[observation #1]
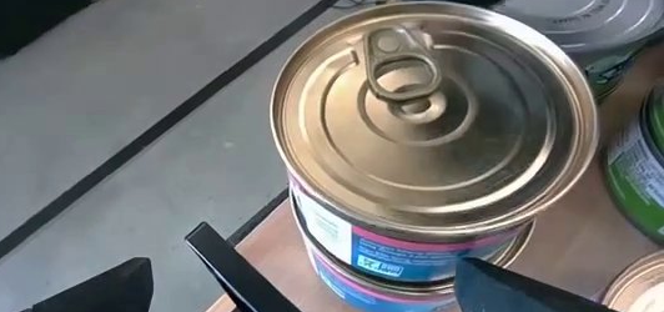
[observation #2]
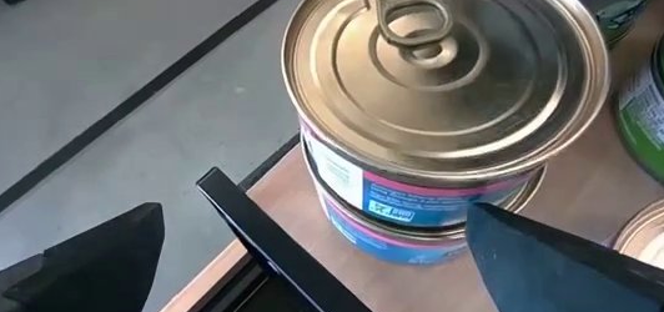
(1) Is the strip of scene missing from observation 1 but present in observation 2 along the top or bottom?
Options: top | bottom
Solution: bottom
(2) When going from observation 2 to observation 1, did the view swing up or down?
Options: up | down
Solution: up
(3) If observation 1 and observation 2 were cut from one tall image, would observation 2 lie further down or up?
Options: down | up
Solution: down
